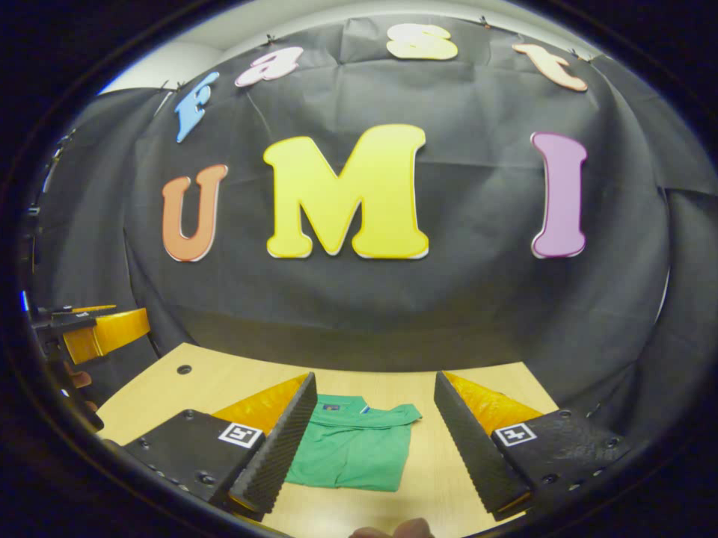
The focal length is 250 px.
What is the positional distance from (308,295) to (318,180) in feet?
0.913

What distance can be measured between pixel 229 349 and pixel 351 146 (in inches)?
27.83

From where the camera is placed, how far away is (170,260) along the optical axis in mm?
571

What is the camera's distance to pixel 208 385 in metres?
0.471

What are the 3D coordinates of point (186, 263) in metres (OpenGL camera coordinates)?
(-0.499, 0.022, -0.558)

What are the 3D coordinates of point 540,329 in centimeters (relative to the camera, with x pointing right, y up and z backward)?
(45.2, -17.2, -45.4)

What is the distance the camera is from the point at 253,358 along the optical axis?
0.619 m

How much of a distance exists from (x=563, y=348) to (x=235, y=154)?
3.414 feet

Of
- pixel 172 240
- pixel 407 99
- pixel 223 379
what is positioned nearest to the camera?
pixel 407 99

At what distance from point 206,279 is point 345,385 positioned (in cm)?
47.8

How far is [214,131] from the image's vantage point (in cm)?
49.5

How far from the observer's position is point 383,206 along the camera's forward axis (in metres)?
0.442

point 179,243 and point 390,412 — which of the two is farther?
point 179,243

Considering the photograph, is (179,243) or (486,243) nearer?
(486,243)

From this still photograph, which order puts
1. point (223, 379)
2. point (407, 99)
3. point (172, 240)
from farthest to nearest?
1. point (172, 240)
2. point (223, 379)
3. point (407, 99)

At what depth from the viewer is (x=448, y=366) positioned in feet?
1.781

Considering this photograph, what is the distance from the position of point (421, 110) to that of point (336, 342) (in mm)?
637

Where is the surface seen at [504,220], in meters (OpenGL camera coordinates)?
(0.274, 0.107, -0.385)

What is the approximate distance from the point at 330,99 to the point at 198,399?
0.890 meters

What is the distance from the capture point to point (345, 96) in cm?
42.9

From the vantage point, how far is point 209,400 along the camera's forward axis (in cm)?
41.5

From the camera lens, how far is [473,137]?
38.4 cm

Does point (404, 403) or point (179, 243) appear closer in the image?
point (404, 403)
